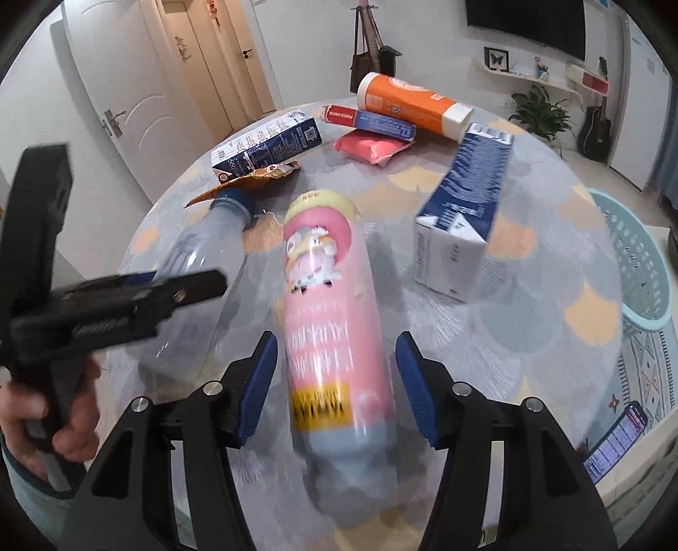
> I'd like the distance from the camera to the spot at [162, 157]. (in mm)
The camera is 1320 millimeters from the spot at [162, 157].
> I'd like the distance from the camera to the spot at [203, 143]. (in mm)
The camera is 1864 millimeters from the spot at [203, 143].
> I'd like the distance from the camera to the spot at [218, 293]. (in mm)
The camera is 151 millimeters from the spot at [218, 293].
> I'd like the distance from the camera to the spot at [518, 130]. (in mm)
The camera is 243 millimeters from the spot at [518, 130].
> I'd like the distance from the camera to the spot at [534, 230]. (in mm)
The camera is 160 millimeters from the spot at [534, 230].
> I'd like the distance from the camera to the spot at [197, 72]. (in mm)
The camera is 1871 millimeters from the spot at [197, 72].
